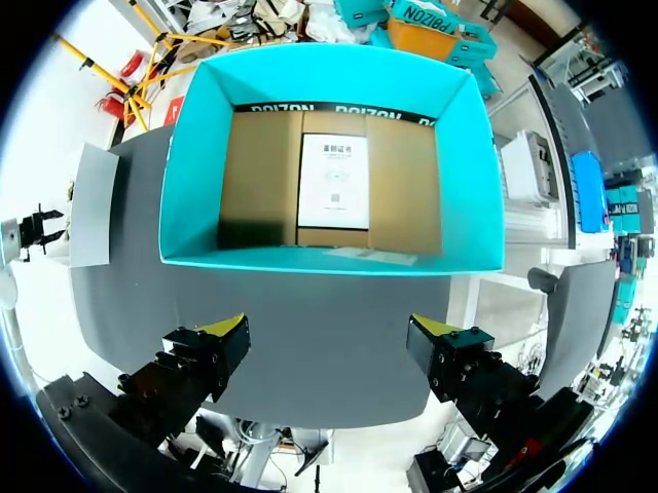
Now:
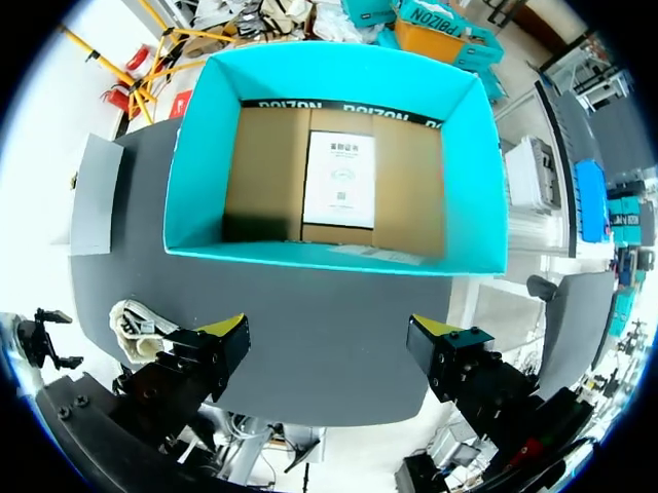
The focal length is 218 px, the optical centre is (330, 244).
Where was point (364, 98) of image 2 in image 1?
[356, 98]
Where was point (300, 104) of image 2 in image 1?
[293, 107]
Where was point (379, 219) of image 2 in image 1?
[374, 219]
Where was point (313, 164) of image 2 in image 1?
[306, 167]
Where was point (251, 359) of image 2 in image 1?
[251, 362]
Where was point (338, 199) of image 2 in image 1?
[333, 201]
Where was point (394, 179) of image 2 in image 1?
[388, 179]
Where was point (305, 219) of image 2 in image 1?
[300, 222]
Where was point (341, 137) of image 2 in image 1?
[334, 138]
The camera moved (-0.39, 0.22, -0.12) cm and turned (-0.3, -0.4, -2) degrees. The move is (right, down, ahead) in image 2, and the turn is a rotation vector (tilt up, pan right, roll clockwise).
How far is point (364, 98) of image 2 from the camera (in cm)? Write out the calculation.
Same point in image 1: (356, 98)
Lens distortion: too large to triangulate
Depth ≈ 29.8 cm
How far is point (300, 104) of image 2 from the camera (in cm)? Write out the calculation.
Same point in image 1: (293, 107)
Lens distortion: too large to triangulate
Depth ≈ 32.5 cm
